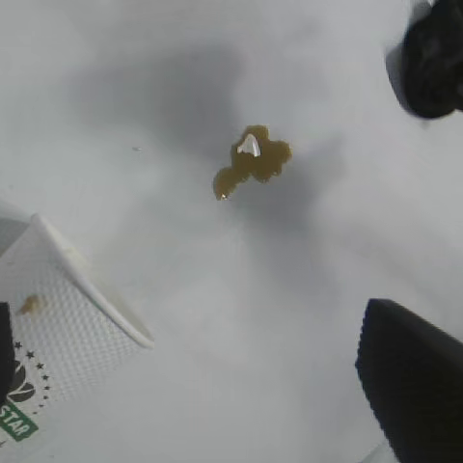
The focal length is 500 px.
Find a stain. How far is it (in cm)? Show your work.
Pixel: (258, 158)
Edges: (226, 198), (270, 140)
Size in the image = sqrt((270 - 226)**2 + (198 - 140)**2) = 73 px
True size ~ 5.0 cm
Distance from the camera = focal length * true size / size in the image = 500 * 5.0 / 73 = 34.2 cm
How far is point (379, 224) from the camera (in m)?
0.38
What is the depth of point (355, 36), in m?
0.36
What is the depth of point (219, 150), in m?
0.31
